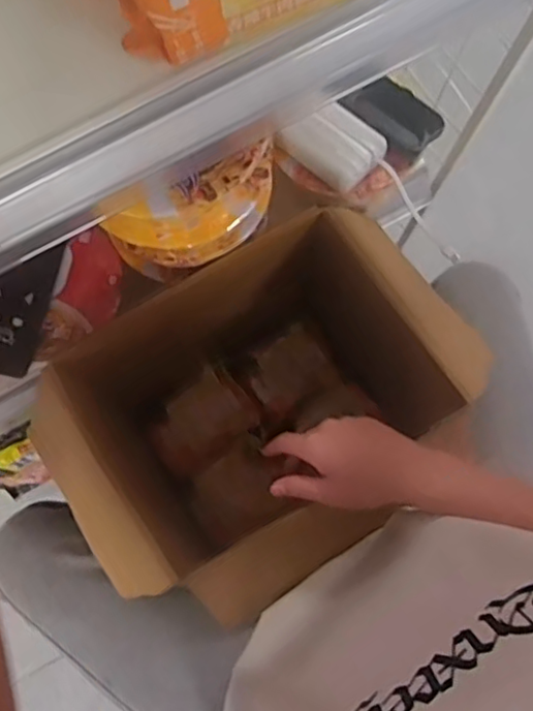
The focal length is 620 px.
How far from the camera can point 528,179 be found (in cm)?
128.3

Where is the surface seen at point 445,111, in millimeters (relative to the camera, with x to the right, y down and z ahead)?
(192, -262, 666)

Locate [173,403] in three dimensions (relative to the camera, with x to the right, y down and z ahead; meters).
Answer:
(-0.126, 0.064, 0.835)

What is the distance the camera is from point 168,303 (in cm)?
61.5

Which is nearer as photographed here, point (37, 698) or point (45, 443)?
point (45, 443)

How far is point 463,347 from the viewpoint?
59.5cm

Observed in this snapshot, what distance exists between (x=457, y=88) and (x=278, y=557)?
49.3 cm

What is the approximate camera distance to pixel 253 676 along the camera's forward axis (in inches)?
20.12

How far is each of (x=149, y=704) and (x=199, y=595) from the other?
4.64 inches

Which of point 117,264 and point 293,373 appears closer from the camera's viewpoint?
point 117,264

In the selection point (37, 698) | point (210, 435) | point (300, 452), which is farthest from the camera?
point (37, 698)

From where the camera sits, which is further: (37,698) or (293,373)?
(37,698)

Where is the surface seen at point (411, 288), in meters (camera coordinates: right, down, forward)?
(0.139, -0.064, 0.599)

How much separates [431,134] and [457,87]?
5.6 centimetres

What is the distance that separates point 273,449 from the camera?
55.4cm

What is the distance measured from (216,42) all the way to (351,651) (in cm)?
37.5

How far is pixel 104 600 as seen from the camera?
0.593 metres

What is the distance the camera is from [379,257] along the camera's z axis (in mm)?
591

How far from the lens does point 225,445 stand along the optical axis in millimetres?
822

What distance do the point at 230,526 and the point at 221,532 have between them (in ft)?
0.047

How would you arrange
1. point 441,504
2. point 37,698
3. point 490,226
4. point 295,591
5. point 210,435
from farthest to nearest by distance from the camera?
point 490,226
point 37,698
point 210,435
point 295,591
point 441,504

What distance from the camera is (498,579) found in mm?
366

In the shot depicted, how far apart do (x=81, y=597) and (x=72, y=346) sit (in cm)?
23.9
